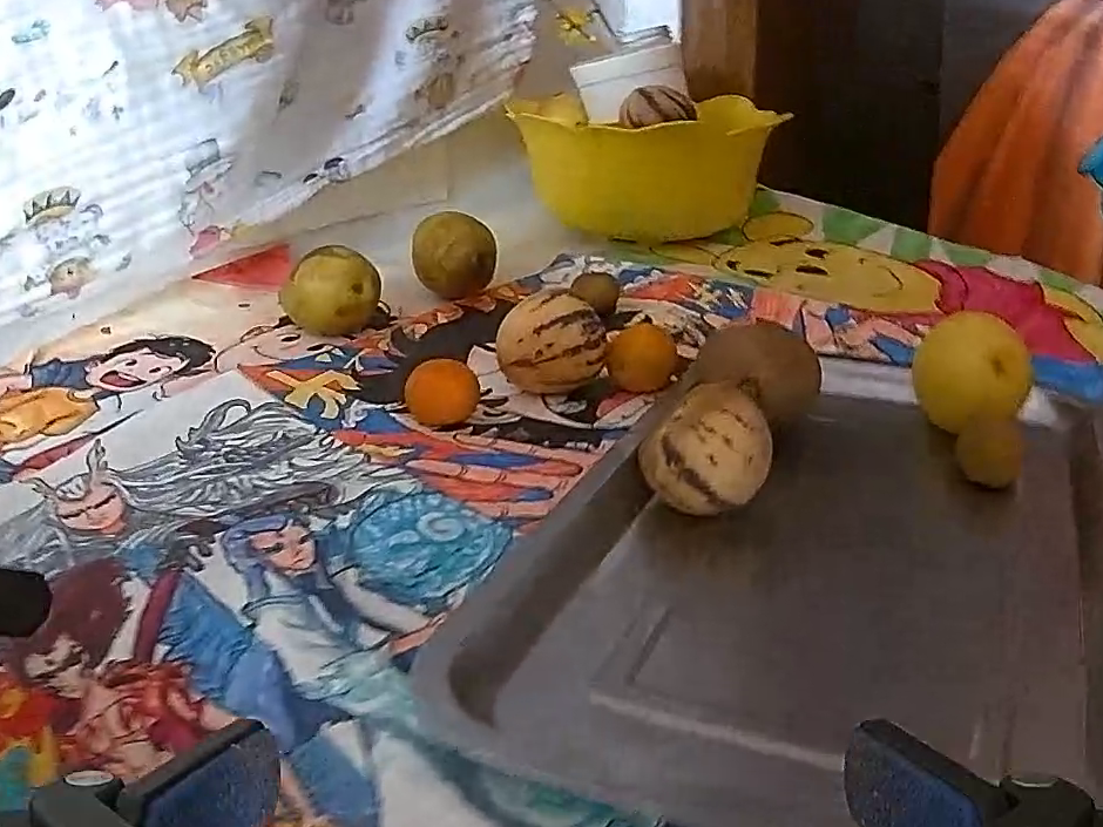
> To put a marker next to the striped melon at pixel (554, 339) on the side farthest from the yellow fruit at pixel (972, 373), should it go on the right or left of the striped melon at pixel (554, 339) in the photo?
left
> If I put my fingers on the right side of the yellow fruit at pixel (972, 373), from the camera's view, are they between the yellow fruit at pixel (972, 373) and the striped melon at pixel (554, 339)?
no
